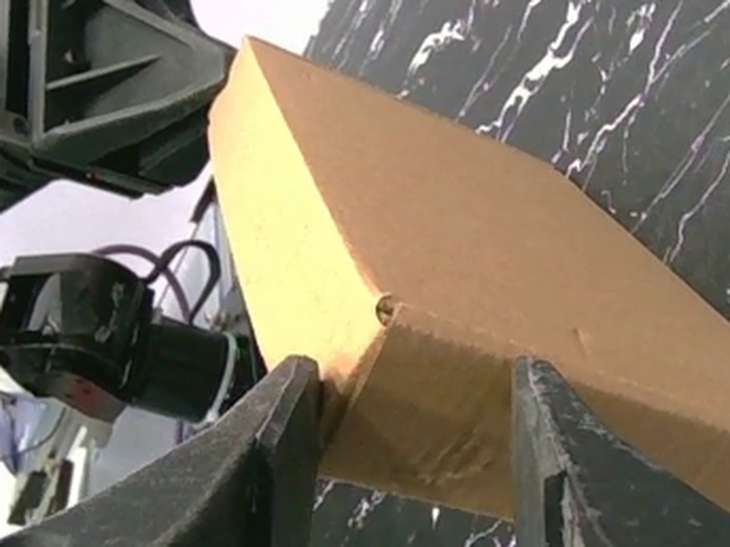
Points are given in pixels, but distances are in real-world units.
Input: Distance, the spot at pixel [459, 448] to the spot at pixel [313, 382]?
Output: About 0.030 meters
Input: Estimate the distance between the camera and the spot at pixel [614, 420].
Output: About 0.158 meters
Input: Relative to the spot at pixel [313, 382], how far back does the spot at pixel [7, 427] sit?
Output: About 1.088 meters
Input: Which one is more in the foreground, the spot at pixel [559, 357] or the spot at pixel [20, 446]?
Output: The spot at pixel [559, 357]
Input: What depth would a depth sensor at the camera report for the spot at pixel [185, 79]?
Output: About 0.330 meters
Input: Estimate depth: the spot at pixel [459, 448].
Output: About 0.152 meters
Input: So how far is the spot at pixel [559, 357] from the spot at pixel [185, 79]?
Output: About 0.216 meters
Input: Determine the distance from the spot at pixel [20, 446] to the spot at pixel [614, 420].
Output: About 1.179 meters
